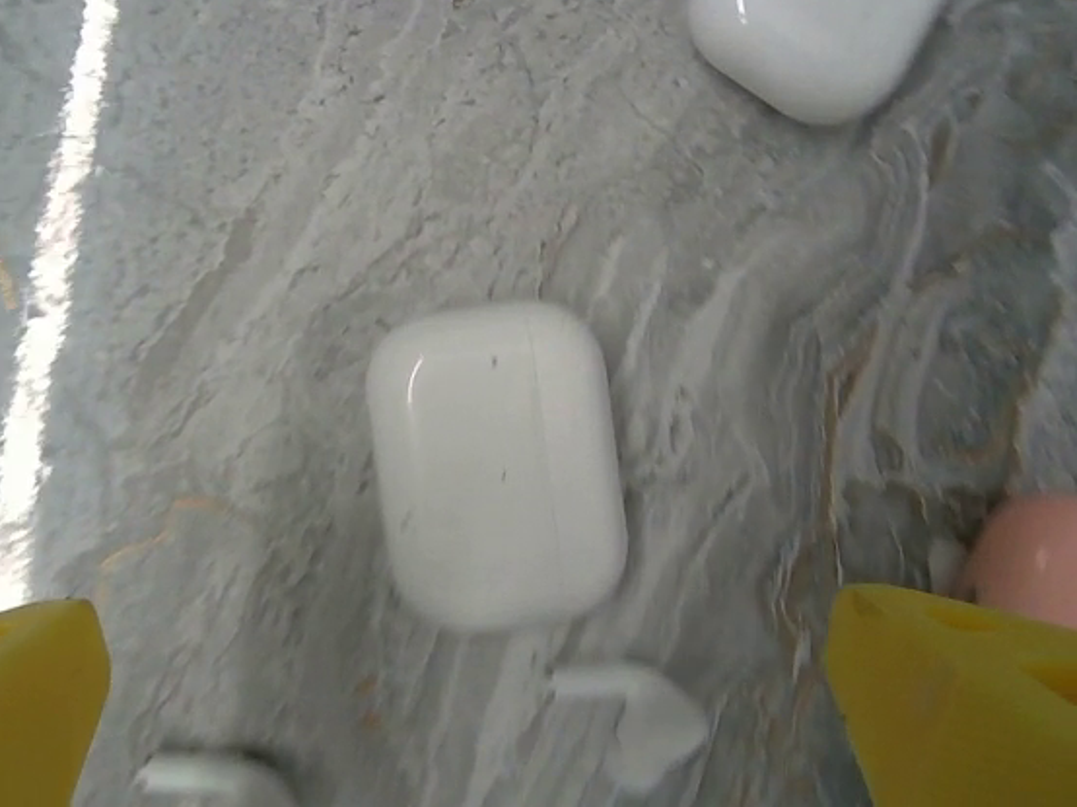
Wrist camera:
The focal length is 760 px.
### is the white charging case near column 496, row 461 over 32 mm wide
yes

